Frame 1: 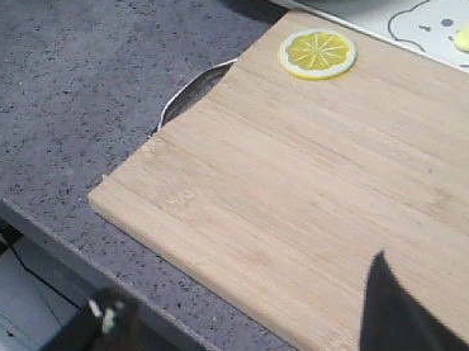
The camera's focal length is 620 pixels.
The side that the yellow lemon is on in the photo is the right.
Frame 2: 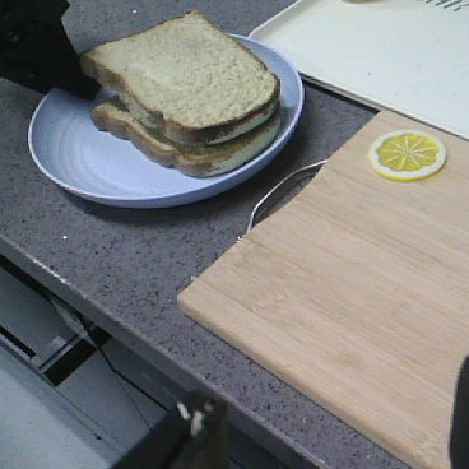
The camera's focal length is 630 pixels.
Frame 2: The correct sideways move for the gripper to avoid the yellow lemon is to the left.
